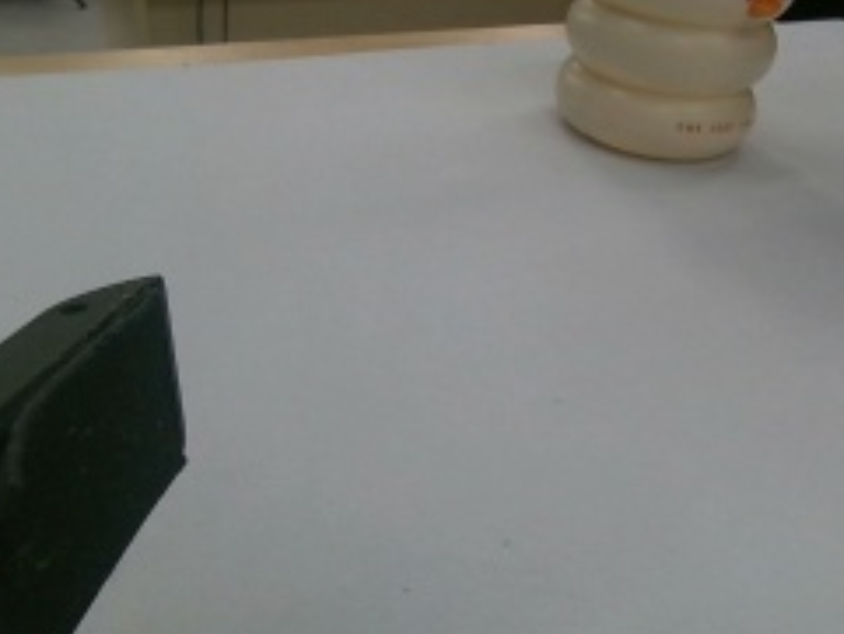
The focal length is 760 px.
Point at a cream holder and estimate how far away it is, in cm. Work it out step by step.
Location: (670, 36)
Endpoints: (567, 22), (772, 55)
Span in pixels = √((772 − 567)² + (55 − 22)²) = 208 px
Real span ≈ 9.6 cm
Depth = focal length × real span ÷ span in pixels = 760 × 9.6 ÷ 208 = 35.1 cm
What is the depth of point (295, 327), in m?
0.234
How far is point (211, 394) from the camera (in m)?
0.206
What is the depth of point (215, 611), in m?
0.154
